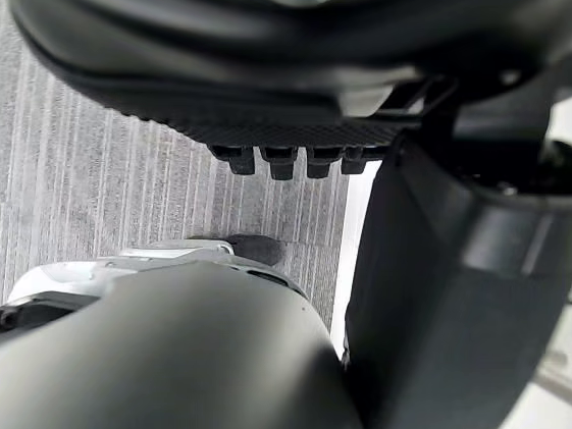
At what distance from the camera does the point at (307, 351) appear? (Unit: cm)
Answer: 7.5 cm
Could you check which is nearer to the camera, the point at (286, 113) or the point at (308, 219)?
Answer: The point at (286, 113)
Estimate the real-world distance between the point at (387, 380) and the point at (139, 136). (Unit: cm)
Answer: 62.0 cm
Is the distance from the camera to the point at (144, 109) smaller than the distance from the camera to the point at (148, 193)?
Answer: Yep
